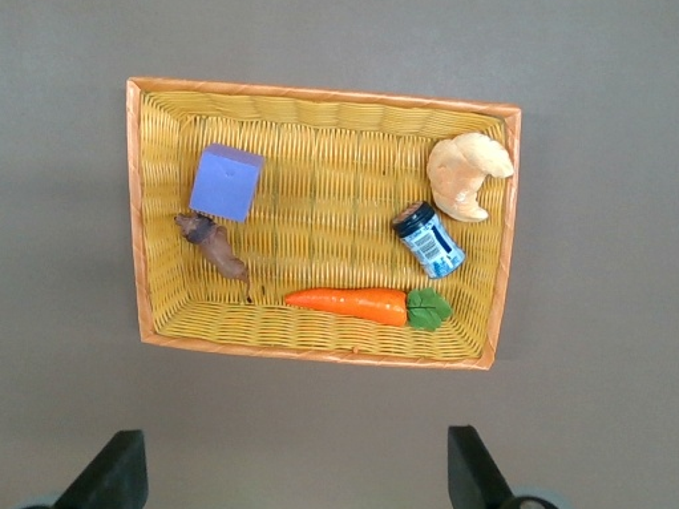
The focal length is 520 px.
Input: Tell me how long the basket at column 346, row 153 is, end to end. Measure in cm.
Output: 39.6 cm
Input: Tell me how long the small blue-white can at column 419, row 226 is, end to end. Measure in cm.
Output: 8.4 cm
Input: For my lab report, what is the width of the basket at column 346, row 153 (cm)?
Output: 28.0 cm
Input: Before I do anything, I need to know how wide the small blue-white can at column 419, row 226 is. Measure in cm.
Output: 4.3 cm
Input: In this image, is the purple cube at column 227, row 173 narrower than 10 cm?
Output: Yes
